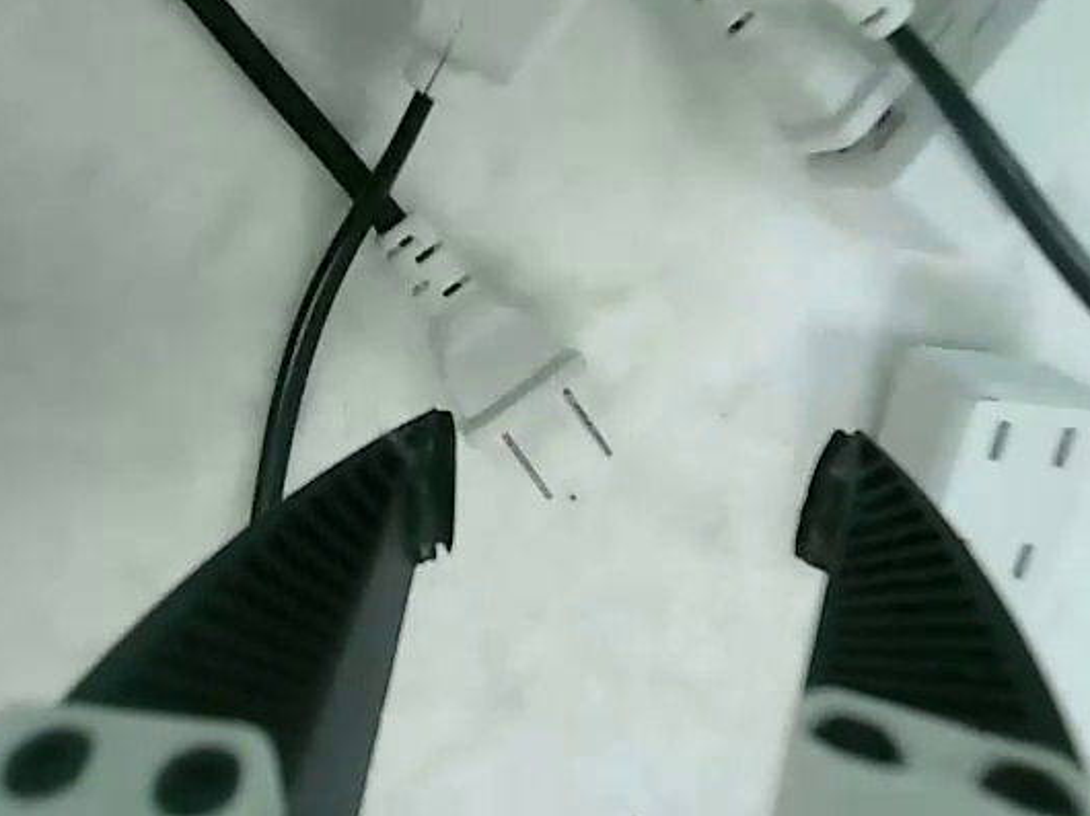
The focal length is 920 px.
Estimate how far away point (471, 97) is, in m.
0.15
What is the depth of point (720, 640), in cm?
17.4
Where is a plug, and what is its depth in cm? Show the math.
Position in the image: (509, 371)
Endpoints: (450, 400), (526, 311)
Size in the image = √((526 − 450)² + (400 − 311)²) = 117 px
Physical size ≈ 1.9 cm
Depth = focal length × physical size / size in the image = 920 × 1.9 / 117 = 14.9 cm
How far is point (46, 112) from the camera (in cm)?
14.4
